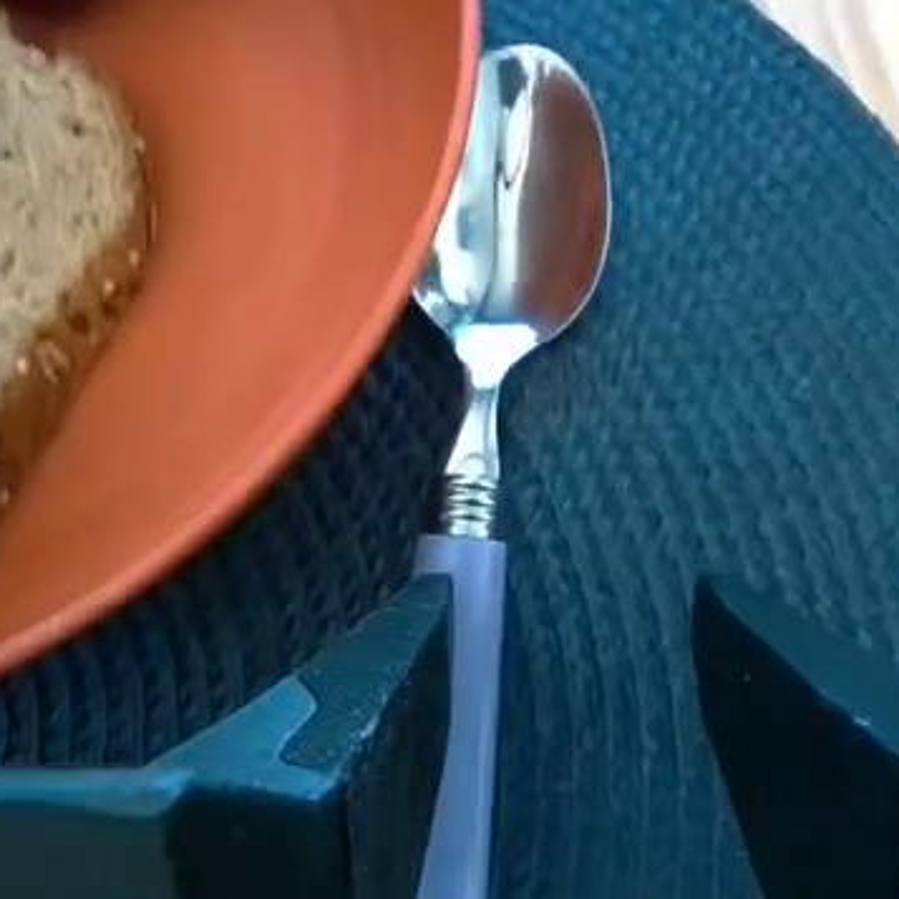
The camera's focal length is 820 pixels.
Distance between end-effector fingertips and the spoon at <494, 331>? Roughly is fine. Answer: 4 cm.
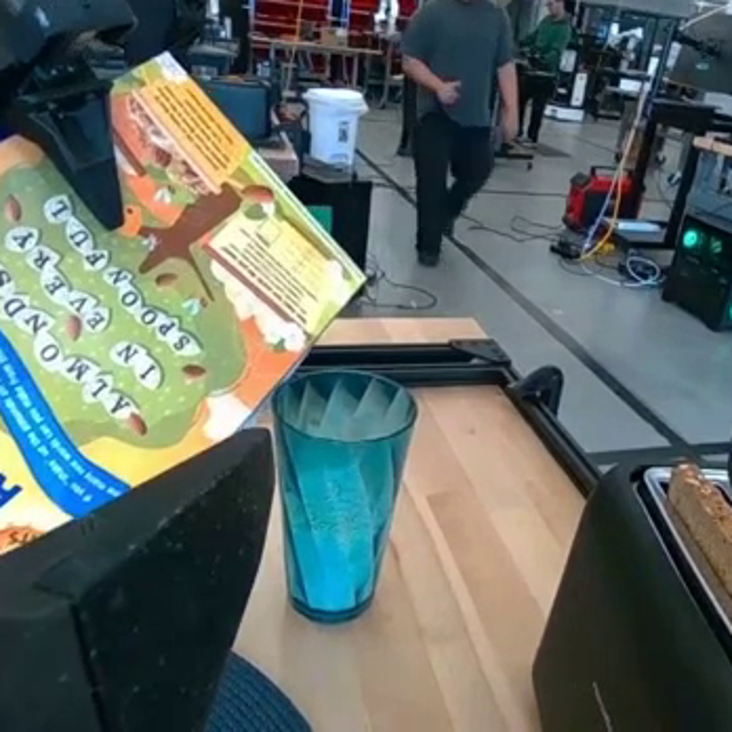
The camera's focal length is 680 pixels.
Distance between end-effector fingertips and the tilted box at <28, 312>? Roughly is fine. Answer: 31 cm.
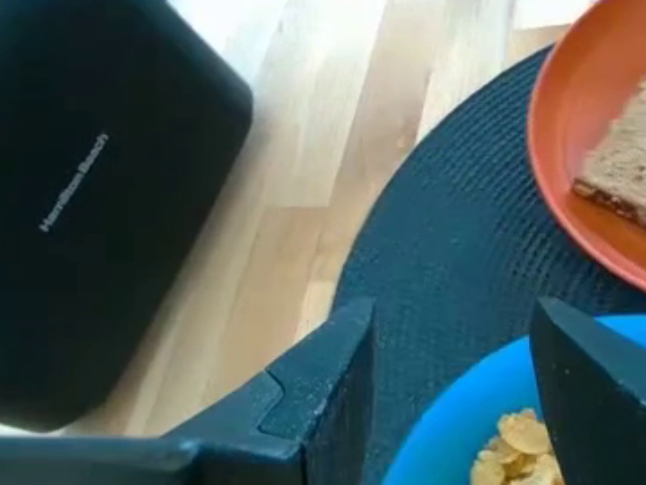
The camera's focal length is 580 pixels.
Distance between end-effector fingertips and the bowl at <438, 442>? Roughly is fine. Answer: 11 cm.
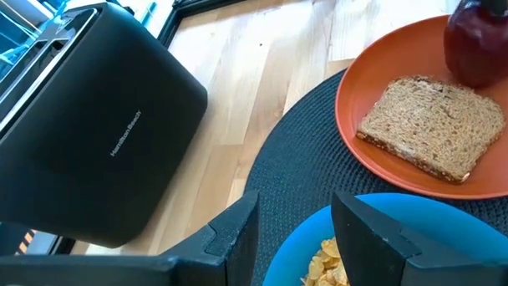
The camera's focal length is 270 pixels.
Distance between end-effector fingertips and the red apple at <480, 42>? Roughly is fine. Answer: 21 cm.
